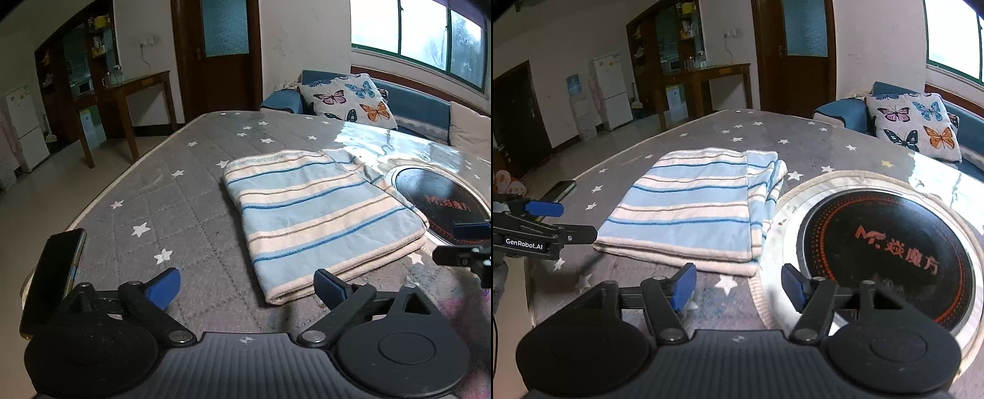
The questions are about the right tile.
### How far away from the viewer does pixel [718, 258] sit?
Somewhere near 202 mm.

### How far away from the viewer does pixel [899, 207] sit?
Somewhere near 261 mm.

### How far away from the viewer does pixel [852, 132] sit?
Somewhere near 484 mm.

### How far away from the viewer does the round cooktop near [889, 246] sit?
Somewhere near 216 mm.

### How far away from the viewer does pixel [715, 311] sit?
Somewhere near 178 mm.

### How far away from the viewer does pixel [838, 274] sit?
Somewhere near 200 mm.

